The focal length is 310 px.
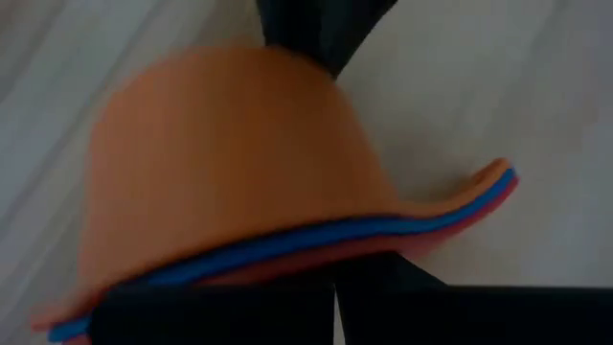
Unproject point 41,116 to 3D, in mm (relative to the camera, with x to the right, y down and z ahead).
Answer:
(-124, -27, 142)

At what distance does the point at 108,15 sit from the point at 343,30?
12.8cm

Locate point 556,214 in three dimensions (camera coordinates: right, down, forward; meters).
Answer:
(0.112, 0.017, 0.138)

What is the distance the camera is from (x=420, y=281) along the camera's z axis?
0.062m

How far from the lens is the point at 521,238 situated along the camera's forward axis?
0.137 meters

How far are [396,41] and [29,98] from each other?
174 mm

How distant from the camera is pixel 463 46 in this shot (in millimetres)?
145

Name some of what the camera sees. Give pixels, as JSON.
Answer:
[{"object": "handle", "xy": [493, 182]}]

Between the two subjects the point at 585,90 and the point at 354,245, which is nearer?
the point at 354,245

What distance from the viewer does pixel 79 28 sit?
5.75 inches

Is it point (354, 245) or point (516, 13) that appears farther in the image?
point (516, 13)

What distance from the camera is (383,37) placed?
146 mm

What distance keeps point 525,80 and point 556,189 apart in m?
0.052

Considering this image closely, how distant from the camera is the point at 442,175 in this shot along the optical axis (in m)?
0.140

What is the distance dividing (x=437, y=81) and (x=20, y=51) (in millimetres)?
196

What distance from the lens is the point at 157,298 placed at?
0.035m

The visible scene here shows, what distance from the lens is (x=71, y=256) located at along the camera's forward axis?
0.448ft
